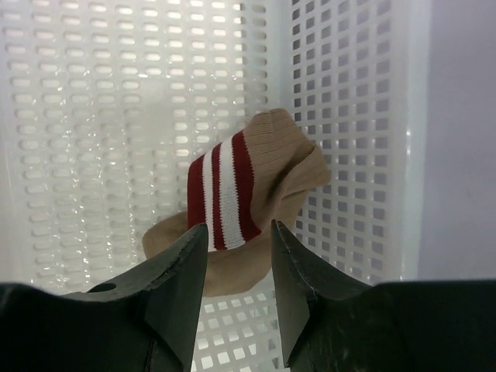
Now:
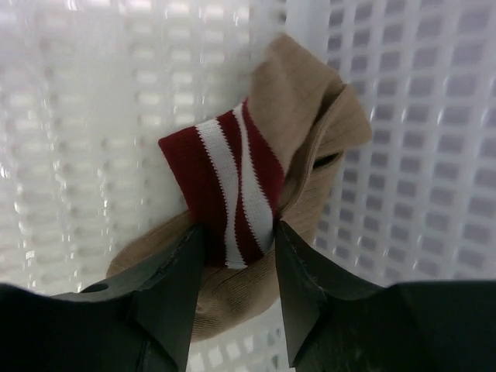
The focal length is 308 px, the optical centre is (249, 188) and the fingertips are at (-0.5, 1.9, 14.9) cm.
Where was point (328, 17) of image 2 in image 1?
[293, 87]
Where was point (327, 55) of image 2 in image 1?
[293, 110]
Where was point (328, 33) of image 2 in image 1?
[293, 96]
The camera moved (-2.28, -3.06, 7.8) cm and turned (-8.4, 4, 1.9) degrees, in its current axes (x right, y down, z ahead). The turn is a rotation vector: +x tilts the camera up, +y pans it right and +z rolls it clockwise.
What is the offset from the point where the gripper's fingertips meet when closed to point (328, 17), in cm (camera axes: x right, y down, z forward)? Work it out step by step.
In image 1: (293, 87)
Lens distortion: small
With the camera's turn undone = (293, 87) rotated by (8.4, -4, -1.9) degrees = (269, 34)
Disparity in x = 269 - 328 = -59 px
Pixels from centre = 269 - 249 = 20 px
Depth = (focal length * move right - pixels from centre * move ahead) / disparity = (308 * (-2.28) - 20 * 7.8) / (-59) = (-702.24 - 156) / (-59) = -858.24 / (-59) = 14.5 cm
Right of the camera ≈ 3.8 cm
Down from the camera ≈ -8.2 cm
Offset = (right, down, depth) - fingertips = (3.8, -8.2, 14.5) - (-0.5, 1.9, 14.9) = (4.3, -10.1, -0.4) cm
Between the fingers? no
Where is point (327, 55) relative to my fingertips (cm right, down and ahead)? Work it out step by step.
In image 1: (293, 110)
Lens distortion: small
With the camera's turn undone = (293, 110) rotated by (8.4, -4, -1.9) degrees = (269, 59)
Disparity in x = 269 - 327 = -58 px
Pixels from centre = 269 - 249 = 20 px
Depth = (focal length * move right - pixels from centre * move ahead) / disparity = (308 * (-2.28) - 20 * 7.8) / (-58) = (-702.24 - 156) / (-58) = -858.24 / (-58) = 14.8 cm
Right of the camera = (x - centre x) * depth / focal length = (327 - 249) * 14.8 / 308 = 3.7 cm
Down from the camera = (y - centre y) * depth / focal length = (55 - 188) * 14.8 / 308 = -6.4 cm
Offset = (right, down, depth) - fingertips = (3.7, -6.4, 14.8) - (-0.5, 1.9, 14.9) = (4.2, -8.3, -0.1) cm
Between the fingers? no
